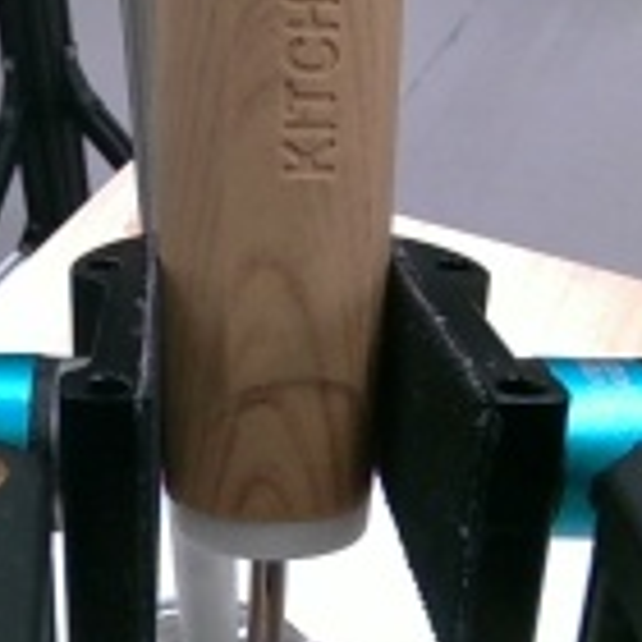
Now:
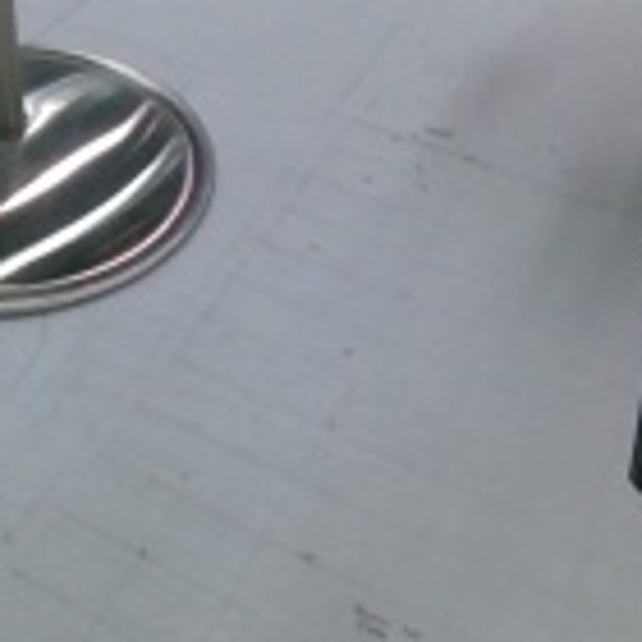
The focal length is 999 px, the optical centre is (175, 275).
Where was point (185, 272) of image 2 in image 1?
out of view
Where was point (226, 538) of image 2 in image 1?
out of view
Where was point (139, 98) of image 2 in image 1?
out of view
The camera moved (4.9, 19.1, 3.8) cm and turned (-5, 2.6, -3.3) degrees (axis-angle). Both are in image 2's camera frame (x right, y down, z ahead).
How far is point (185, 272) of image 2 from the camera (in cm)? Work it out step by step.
In image 1: out of view, so can't triangulate
Depth by eye ~ 31.4 cm
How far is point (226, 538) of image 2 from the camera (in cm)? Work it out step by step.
In image 1: out of view, so can't triangulate
Depth by eye ~ 24.8 cm
